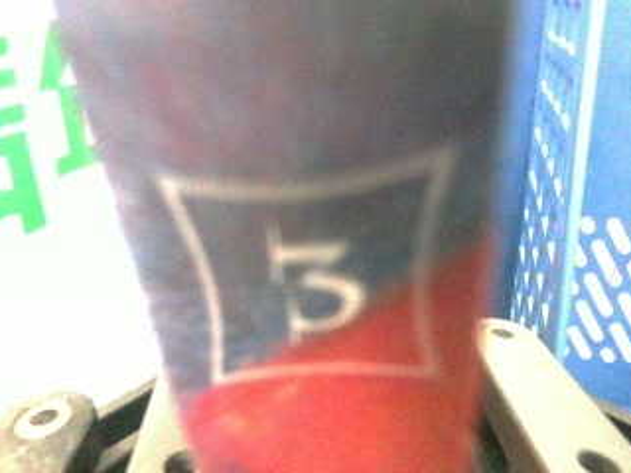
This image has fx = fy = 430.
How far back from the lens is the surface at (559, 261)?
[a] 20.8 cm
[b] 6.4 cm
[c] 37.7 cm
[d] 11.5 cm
[d] 11.5 cm
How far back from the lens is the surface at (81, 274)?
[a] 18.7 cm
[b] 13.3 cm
[b] 13.3 cm
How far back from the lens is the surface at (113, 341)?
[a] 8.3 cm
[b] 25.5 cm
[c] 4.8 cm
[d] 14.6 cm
[d] 14.6 cm
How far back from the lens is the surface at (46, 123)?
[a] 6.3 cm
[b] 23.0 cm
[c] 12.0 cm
[c] 12.0 cm
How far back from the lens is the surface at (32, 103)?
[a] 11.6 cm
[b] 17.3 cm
[a] 11.6 cm
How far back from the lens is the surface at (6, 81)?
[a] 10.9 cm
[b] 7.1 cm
[a] 10.9 cm
